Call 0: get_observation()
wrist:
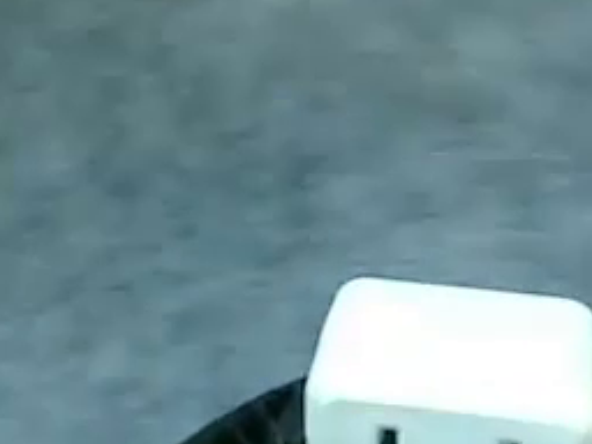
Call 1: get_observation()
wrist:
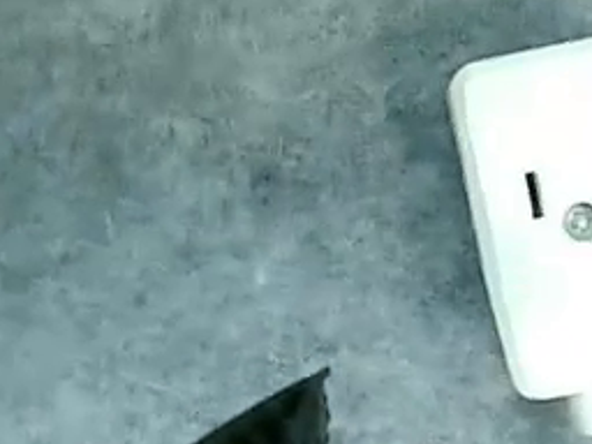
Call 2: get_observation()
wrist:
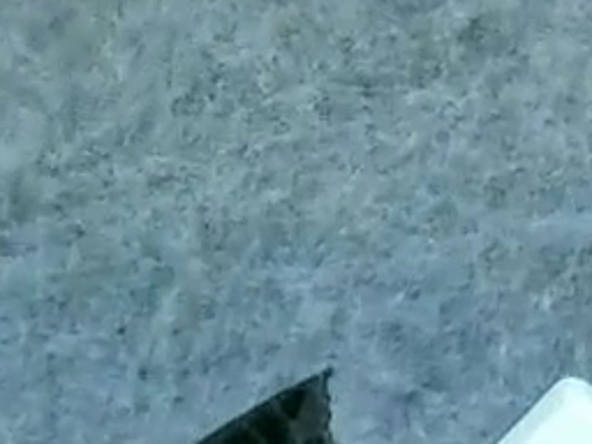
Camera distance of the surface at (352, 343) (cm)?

17.0

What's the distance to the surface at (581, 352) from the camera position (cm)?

16.2

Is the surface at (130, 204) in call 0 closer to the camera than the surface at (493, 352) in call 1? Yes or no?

No.

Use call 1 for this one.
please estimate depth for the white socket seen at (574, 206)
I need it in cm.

14.0

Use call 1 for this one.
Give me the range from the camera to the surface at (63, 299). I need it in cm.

17.4

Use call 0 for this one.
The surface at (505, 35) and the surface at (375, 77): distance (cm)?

2.8

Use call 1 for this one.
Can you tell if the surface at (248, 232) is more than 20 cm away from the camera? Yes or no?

No.

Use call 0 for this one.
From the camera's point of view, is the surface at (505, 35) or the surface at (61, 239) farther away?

surface at (61, 239)

